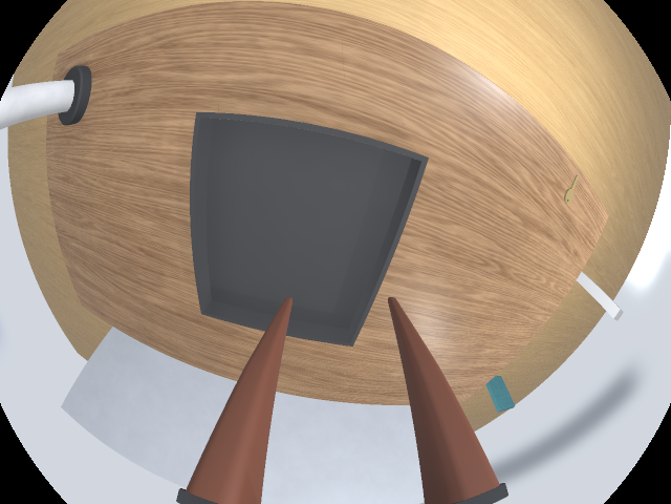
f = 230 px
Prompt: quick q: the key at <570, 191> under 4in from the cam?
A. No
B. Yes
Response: A

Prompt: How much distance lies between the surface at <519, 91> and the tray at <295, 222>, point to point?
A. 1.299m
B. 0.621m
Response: A

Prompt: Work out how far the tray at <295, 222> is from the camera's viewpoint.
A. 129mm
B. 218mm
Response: B

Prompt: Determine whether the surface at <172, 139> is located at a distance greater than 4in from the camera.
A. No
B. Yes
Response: B

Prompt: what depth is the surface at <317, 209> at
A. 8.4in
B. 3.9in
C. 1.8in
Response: A

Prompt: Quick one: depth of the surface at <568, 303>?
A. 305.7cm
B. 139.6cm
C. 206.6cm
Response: B

